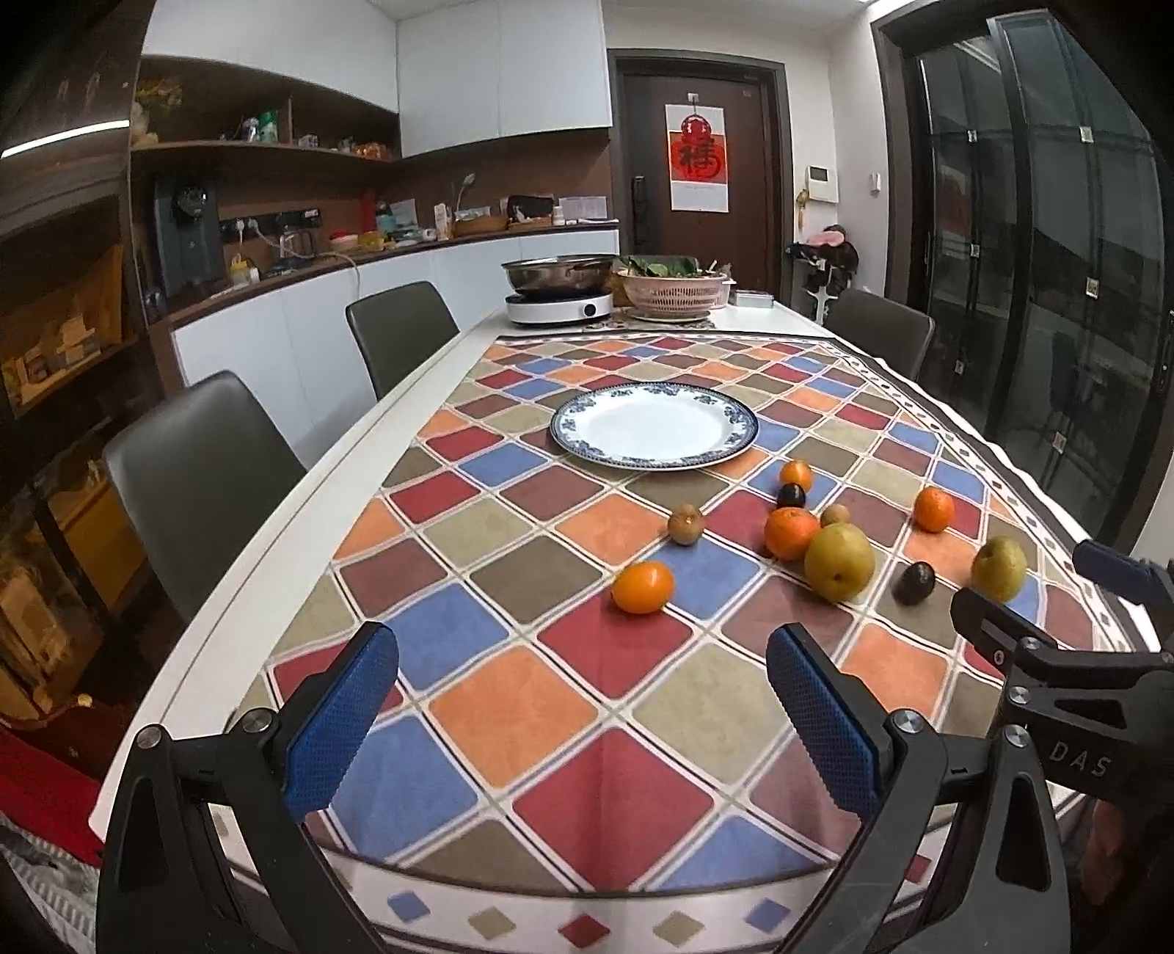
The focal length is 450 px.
[request] Does the small orange at <642, 588> stretch wider than 0.017 m?
(a) Yes (b) No
[reply] a
